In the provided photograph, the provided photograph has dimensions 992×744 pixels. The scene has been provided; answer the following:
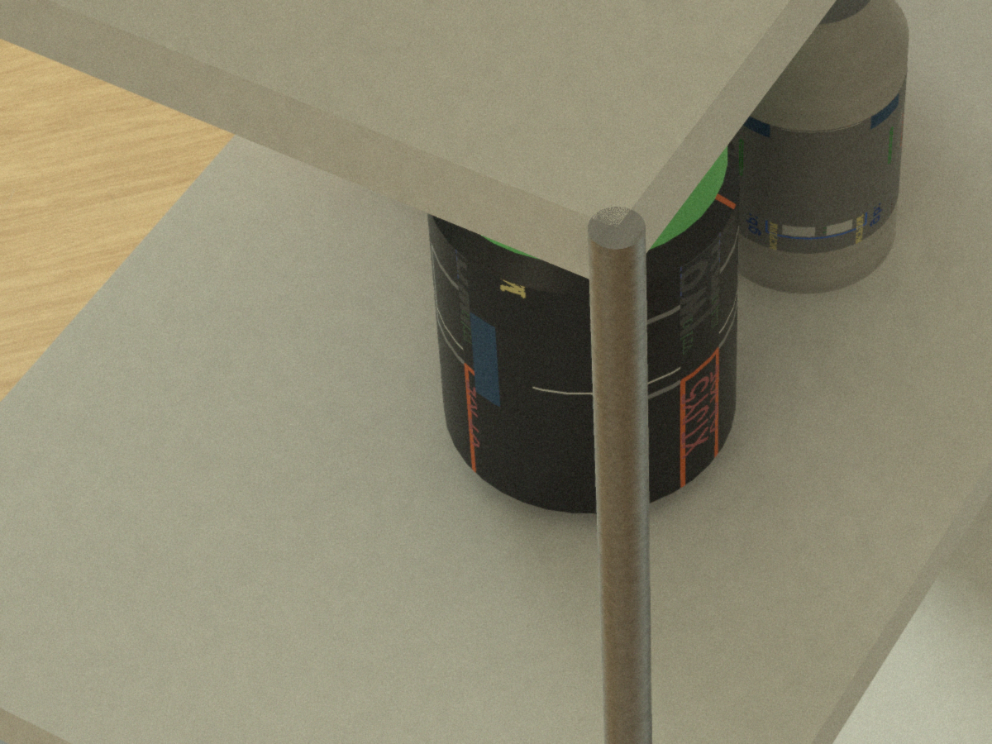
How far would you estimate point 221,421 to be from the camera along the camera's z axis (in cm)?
83.1

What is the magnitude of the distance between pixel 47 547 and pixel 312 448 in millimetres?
68

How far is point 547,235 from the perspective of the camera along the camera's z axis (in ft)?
1.78

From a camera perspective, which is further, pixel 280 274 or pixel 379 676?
pixel 280 274

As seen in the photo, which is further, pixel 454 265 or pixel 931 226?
pixel 931 226

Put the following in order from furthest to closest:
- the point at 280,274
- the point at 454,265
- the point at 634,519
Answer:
1. the point at 280,274
2. the point at 454,265
3. the point at 634,519

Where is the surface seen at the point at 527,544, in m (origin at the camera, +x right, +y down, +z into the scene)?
(0.008, 0.041, 0.802)

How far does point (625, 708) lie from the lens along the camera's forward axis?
62.3 cm

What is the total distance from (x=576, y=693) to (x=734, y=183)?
0.398ft

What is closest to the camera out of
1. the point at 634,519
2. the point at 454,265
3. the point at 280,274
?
the point at 634,519

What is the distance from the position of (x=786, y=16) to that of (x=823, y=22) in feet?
0.75

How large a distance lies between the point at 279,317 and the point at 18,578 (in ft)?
0.33

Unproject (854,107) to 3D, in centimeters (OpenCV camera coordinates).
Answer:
(8.5, -6.2, 80.3)

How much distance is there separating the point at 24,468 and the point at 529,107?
1.006 feet

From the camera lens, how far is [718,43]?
557 mm

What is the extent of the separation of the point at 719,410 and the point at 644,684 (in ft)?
0.61

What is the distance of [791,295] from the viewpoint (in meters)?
0.85

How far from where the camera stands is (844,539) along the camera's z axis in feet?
2.62

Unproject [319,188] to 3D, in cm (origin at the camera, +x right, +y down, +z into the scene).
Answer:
(-4.6, -4.8, 88.1)

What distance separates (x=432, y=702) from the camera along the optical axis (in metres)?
0.77

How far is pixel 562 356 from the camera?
0.76m

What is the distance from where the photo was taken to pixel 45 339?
2390 mm

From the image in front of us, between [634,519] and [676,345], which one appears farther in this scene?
[676,345]
